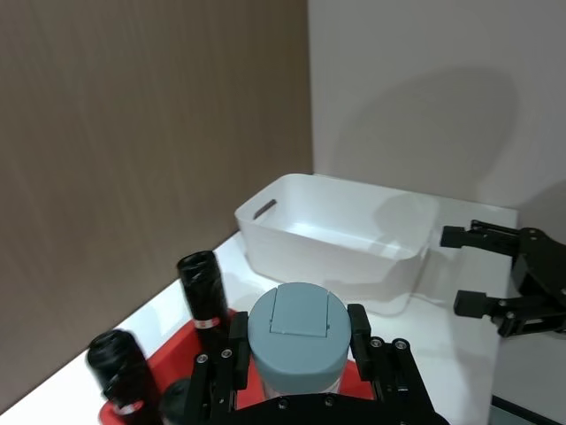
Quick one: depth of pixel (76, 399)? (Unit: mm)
I'd say 436 millimeters.
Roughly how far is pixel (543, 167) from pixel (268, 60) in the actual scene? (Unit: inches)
Straight line: 22.9 inches.
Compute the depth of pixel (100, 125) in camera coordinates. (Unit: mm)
Estimated at 452 millimeters.
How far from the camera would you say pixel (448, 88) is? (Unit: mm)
Its depth is about 704 millimeters.
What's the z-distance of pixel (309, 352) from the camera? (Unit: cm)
Around 16.1 centimeters.
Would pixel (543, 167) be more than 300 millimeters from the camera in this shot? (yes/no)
Yes.
